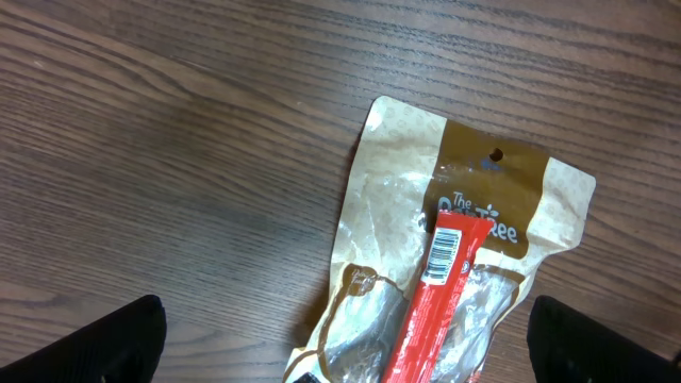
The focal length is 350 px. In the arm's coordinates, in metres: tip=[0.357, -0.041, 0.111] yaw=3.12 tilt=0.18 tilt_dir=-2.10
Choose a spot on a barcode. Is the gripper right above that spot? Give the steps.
Barcode: pixel (448, 235)
Spot straight below the gripper: (323, 189)
Error right in the picture ≈ 0.066 m
Error up in the picture ≈ -0.018 m
Picture right, in the arm's axes = (cos(yaw), sin(yaw)) = (cos(3.12), sin(3.12)) = (-1.000, 0.022)
Picture up, in the arm's axes = (-sin(yaw), cos(yaw)) = (-0.022, -1.000)
Move = error right × picture right + error up × picture up = 0.066 × (-1.000, 0.022) + (-0.018) × (-0.022, -1.000) = (-0.066, 0.019) m
Target = tip + move = (0.357, -0.041) + (-0.066, 0.019) = (0.291, -0.022) m
Length of the move = √((-0.066)² + 0.019²) = 0.069 m
Lined up (within 0.02 m)? 0.069 ≥ 0.02, so no
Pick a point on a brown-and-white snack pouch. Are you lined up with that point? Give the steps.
Brown-and-white snack pouch: pixel (431, 165)
Spot straight below the gripper: (323, 189)
Error right in the picture ≈ 0.062 m
Error up in the picture ≈ 0.017 m
Picture right, in the arm's axes = (cos(yaw), sin(yaw)) = (cos(3.12), sin(3.12)) = (-1.000, 0.022)
Picture up, in the arm's axes = (-sin(yaw), cos(yaw)) = (-0.022, -1.000)
Move = error right × picture right + error up × picture up = 0.062 × (-1.000, 0.022) + 0.017 × (-0.022, -1.000) = (-0.062, -0.016) m
Target = tip + move = (0.357, -0.041) + (-0.062, -0.016) = (0.295, -0.057) m
Length of the move = √((-0.062)² + (-0.016)²) = 0.064 m
Lined up (within 0.02 m)? 0.064 ≥ 0.02, so no
